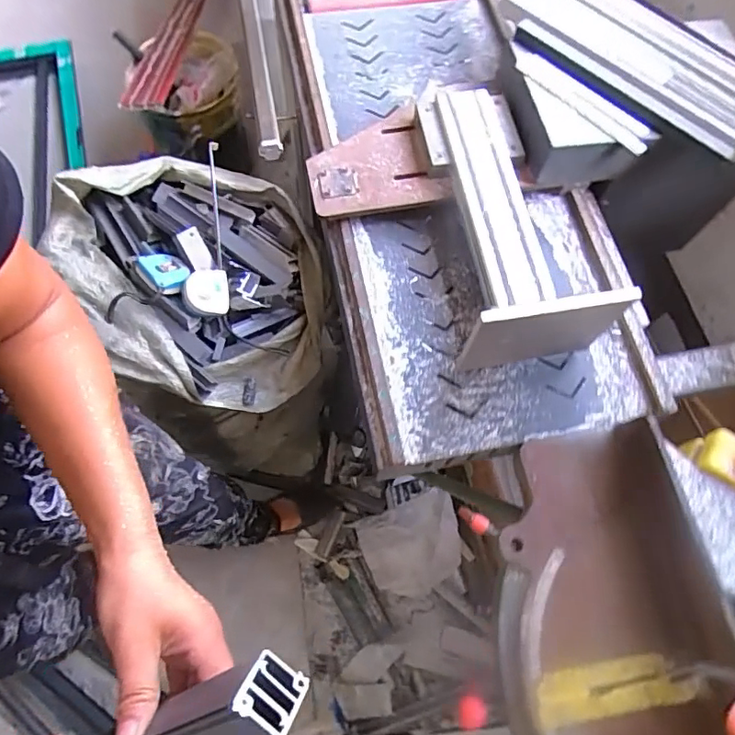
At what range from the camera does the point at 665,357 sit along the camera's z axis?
77.3 cm

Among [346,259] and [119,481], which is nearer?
[119,481]

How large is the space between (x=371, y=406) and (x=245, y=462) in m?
0.592

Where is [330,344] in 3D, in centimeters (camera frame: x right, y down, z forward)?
(-10.3, -6.2, 147.1)

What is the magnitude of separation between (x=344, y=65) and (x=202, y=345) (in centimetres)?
56.0

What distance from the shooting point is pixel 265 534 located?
3.967ft

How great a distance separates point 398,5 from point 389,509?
3.408ft

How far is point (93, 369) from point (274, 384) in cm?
50.0

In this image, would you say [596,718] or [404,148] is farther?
[404,148]

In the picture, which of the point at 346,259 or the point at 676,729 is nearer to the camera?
the point at 676,729

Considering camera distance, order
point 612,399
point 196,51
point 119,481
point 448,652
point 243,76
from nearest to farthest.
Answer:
1. point 119,481
2. point 612,399
3. point 448,652
4. point 243,76
5. point 196,51

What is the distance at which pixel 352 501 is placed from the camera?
50.36 inches

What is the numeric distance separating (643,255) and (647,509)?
647 millimetres

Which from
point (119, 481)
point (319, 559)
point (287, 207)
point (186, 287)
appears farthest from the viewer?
point (319, 559)

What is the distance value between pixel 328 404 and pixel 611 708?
3.057ft

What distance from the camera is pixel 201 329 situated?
0.847 metres

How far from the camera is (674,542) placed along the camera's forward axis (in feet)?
2.041

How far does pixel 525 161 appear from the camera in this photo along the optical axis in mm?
792

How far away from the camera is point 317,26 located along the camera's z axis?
0.984 m

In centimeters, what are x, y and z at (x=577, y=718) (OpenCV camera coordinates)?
(22.7, 37.9, 57.5)

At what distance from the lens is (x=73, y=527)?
553 millimetres

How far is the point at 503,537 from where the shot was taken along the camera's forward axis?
2.144ft

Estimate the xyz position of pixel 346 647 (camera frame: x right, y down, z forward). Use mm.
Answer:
(-47, 638, 1215)
